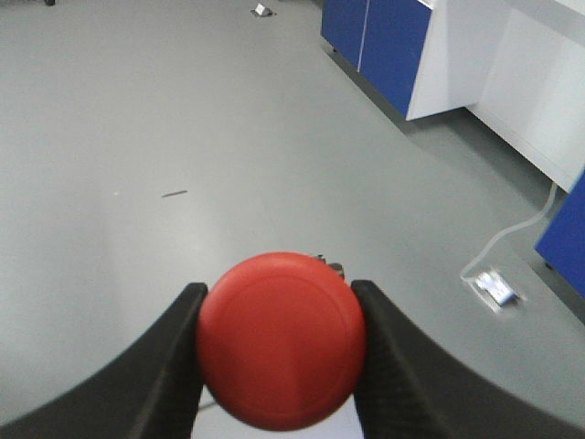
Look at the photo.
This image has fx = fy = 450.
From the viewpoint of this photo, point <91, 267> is 1.37 meters away.
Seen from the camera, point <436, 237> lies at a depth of 1.46 meters.
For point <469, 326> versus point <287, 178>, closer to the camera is point <469, 326>.
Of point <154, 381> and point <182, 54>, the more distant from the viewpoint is point <182, 54>.
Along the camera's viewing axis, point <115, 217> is 1.51 meters out.
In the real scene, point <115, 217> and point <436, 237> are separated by 1.05 meters, point to point.
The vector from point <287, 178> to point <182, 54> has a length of 1.06 meters.
